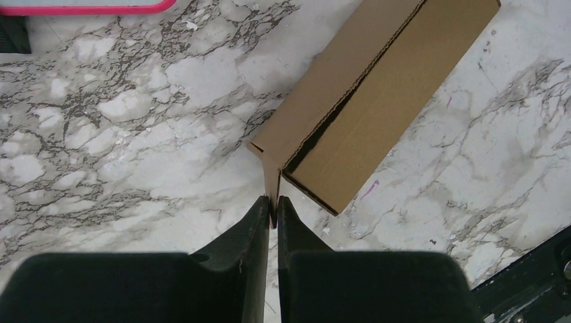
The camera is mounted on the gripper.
forward reach from fingertips to the cardboard seen at <324, 141>:
34 mm
left/right shift for the cardboard seen at <324, 141>:
28 mm to the right
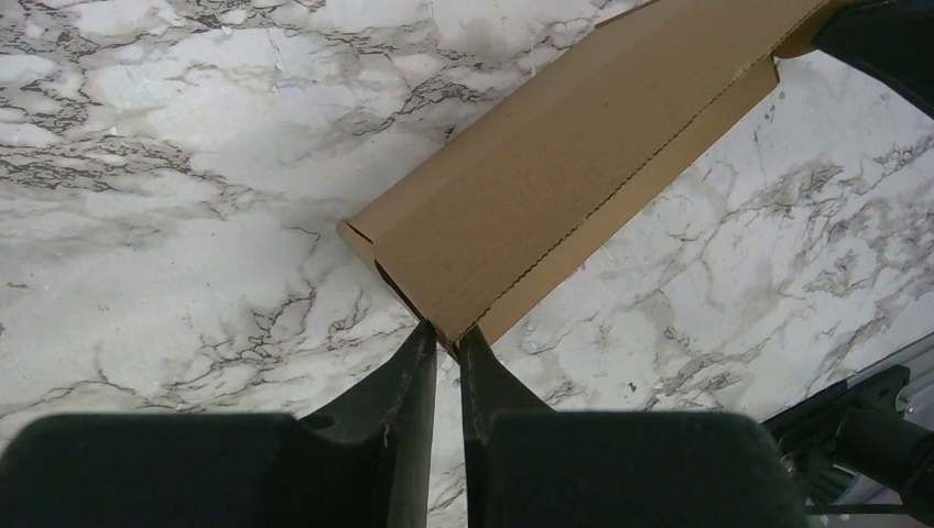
forward reach from fingertips to the cardboard seen at <491, 222>:
17 mm
left/right shift for the cardboard seen at <491, 222>:
13 mm to the right
